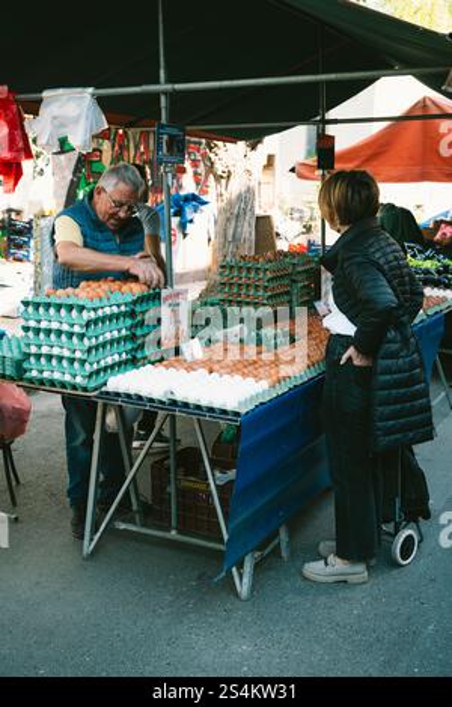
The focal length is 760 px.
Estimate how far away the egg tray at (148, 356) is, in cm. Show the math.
Opposite edges: (133, 357), (162, 359)
Real size ≈ 16.4 cm
Size in pixels = √((162 - 133)² + (359 - 357)²) = 29 px
Depth = focal length × real size / size in pixels = 760 × 16.4 / 29 = 429.8 cm
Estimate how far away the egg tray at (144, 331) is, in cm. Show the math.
Opposite edges: (131, 332), (160, 328)
Real size ≈ 16.2 cm
Size in pixels = √((160 - 131)² + (332 - 328)²) = 29 px
Depth = focal length × real size / size in pixels = 760 × 16.2 / 29 = 424.6 cm
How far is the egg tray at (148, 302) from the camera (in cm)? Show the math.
Opposite edges: (133, 305), (160, 295)
Real size ≈ 16.1 cm
Size in pixels = √((160 - 133)² + (305 - 295)²) = 29 px
Depth = focal length × real size / size in pixels = 760 × 16.1 / 29 = 421.9 cm
